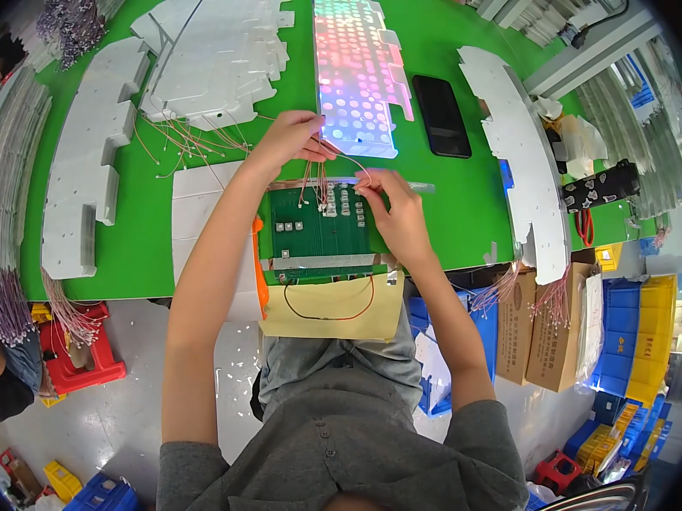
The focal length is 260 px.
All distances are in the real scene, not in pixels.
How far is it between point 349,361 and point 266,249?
26.5 centimetres

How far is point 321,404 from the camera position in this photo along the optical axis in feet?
1.126

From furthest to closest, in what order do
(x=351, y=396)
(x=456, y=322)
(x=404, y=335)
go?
(x=404, y=335)
(x=351, y=396)
(x=456, y=322)

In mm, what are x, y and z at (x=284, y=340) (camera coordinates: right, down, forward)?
(-104, 158, 459)

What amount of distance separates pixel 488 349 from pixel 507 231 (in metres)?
0.860

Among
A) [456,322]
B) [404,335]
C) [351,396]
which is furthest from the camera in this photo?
[404,335]

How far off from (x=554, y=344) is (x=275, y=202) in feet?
3.270

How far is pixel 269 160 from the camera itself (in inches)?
9.80

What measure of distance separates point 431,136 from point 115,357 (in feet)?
4.487

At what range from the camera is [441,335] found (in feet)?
1.088

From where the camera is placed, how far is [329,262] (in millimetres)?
316

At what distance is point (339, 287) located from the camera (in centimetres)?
31.9

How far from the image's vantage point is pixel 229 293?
27.1cm

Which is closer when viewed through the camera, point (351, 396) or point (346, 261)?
point (346, 261)

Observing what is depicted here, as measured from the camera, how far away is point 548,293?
39.5cm

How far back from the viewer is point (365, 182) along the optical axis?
314 millimetres

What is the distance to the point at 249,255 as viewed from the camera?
0.985 feet

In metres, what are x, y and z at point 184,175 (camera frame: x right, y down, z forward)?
(-0.211, -0.110, 0.300)

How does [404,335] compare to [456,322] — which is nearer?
[456,322]

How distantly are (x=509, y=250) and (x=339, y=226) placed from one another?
289mm

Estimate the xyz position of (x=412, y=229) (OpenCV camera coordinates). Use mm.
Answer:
(80, -29, 287)

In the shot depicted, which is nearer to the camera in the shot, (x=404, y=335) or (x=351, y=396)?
(x=351, y=396)

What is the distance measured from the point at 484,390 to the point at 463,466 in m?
0.152
